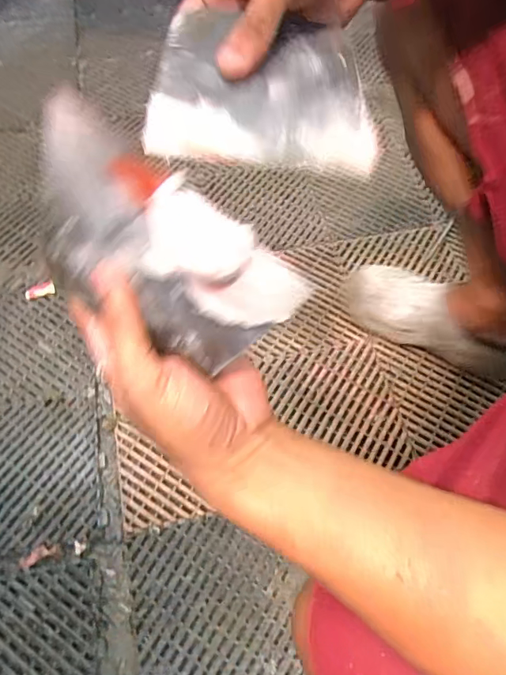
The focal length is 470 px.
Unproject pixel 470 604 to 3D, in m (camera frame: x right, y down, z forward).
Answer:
(0.097, 0.118, 0.209)

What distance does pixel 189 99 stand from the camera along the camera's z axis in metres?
0.288

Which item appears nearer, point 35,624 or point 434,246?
point 35,624

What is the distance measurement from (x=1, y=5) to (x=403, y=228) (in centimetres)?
120.9

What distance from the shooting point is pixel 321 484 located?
0.252 m

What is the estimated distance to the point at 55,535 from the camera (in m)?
0.599

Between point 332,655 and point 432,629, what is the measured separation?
79mm

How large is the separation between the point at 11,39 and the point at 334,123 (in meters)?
1.071

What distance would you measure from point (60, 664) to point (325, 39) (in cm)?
66.9

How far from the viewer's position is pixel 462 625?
0.684 feet

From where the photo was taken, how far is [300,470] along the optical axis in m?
0.257

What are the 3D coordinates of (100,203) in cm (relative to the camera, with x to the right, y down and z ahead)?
(-7.6, -6.6, 23.3)

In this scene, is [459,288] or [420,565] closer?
[420,565]

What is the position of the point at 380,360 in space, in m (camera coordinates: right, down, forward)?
(0.198, 0.036, 0.730)

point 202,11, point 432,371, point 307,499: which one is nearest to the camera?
point 307,499

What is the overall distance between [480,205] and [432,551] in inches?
14.16

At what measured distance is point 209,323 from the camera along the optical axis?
0.245 metres

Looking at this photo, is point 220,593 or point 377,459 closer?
point 220,593

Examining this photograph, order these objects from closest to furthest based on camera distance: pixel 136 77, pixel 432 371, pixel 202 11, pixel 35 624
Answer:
1. pixel 202 11
2. pixel 35 624
3. pixel 432 371
4. pixel 136 77

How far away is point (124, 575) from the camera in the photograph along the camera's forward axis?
58.4 centimetres

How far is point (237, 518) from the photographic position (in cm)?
25.9

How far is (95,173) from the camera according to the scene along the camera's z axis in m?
0.226

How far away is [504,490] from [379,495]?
0.100m
